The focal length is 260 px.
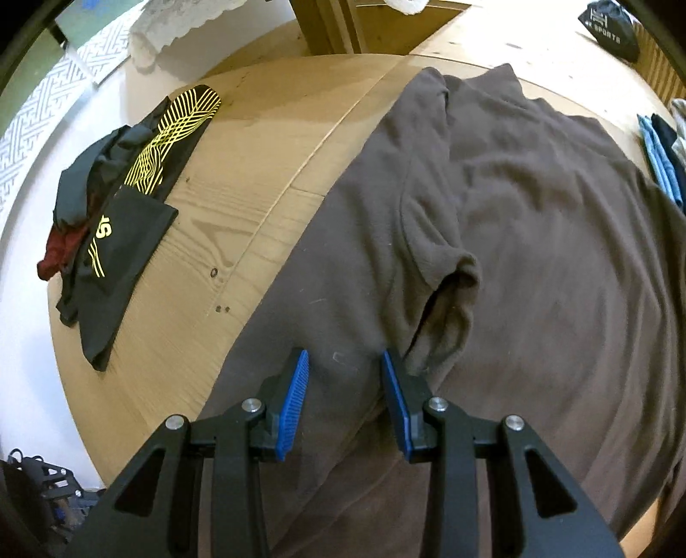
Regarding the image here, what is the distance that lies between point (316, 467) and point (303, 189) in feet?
0.583

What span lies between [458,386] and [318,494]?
0.298ft

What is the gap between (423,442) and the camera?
0.211ft

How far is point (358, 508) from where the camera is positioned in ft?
0.334

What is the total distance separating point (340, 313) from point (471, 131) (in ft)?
0.518

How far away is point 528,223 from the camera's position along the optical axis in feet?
0.414

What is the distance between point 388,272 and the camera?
0.411ft

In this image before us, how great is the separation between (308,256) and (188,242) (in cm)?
13.1

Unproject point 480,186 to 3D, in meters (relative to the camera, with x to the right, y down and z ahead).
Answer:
(0.083, -0.062, 0.136)

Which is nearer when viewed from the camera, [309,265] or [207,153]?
[309,265]

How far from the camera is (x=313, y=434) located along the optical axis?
0.112 metres

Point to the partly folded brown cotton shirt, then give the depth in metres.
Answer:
[536,241], 0.123 metres

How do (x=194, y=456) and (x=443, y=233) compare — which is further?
(x=443, y=233)

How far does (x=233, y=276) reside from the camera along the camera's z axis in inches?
6.84

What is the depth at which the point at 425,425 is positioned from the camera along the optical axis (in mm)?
70

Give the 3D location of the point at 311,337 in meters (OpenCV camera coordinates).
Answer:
(-0.016, 0.023, 0.123)

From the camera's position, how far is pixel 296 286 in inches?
5.21
